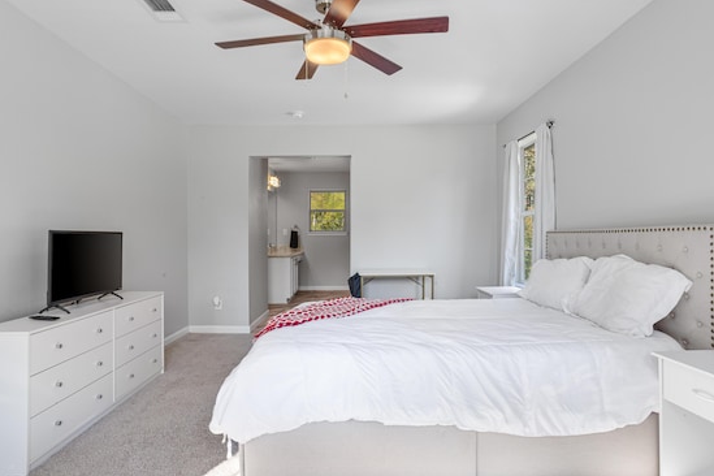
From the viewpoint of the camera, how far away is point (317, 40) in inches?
80.9

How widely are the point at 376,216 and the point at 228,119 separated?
221cm

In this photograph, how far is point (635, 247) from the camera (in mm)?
2404

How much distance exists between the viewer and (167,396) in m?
3.14

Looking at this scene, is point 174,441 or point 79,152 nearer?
point 174,441

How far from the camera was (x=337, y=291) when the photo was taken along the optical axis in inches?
329

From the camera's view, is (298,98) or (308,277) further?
(308,277)

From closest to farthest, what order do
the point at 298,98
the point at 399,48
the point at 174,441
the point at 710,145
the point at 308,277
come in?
the point at 710,145
the point at 174,441
the point at 399,48
the point at 298,98
the point at 308,277

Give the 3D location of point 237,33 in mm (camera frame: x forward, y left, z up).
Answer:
(2753, 836, 1434)

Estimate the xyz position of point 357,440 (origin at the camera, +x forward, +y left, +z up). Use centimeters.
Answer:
(193, 0, -99)

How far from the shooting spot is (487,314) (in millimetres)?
2665

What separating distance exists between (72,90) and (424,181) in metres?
3.72

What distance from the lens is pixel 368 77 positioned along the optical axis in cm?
353

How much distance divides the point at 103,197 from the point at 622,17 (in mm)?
4159

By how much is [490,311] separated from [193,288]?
3.86 metres

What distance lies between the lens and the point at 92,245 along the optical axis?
2.89m

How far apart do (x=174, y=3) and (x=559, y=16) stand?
242 centimetres

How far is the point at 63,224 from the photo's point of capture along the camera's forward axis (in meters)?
2.93

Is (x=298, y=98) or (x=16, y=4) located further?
(x=298, y=98)

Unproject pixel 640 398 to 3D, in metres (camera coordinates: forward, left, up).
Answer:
(1.85, -1.35, -0.76)

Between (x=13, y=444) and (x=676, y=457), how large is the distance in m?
3.30

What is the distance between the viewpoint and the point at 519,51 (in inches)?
119

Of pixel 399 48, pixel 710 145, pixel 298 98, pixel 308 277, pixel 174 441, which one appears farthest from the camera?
pixel 308 277
